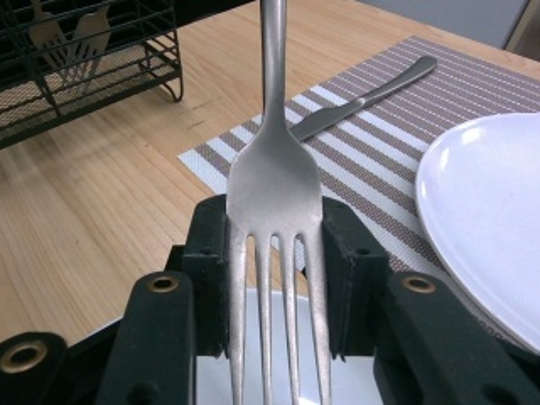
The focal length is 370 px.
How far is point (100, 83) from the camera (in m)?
0.318
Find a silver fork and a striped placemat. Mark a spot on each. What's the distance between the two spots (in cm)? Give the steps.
Silver fork: pixel (272, 181), depth ≈ 10.2 cm
Striped placemat: pixel (367, 152), depth ≈ 26.6 cm
Gap in the image plane ≈ 8.9 cm
Depth gap = 26.6 − 10.2 = 16.4 cm
Straight-line distance = √(gap in the image plane² + depth gap²) = √(8.9² + 16.4²) = 18.7 cm
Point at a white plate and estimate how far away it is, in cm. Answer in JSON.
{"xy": [507, 176], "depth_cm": 23.9}
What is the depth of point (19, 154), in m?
0.281
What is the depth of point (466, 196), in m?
0.228
